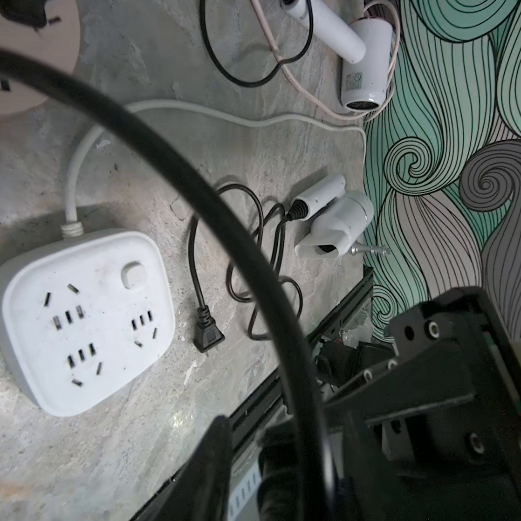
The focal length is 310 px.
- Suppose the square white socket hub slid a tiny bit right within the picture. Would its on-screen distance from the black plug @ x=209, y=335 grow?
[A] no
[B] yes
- A
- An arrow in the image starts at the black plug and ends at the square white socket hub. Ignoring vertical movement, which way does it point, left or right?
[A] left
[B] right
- A
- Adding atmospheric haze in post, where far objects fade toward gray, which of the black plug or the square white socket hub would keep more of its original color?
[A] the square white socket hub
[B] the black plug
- A
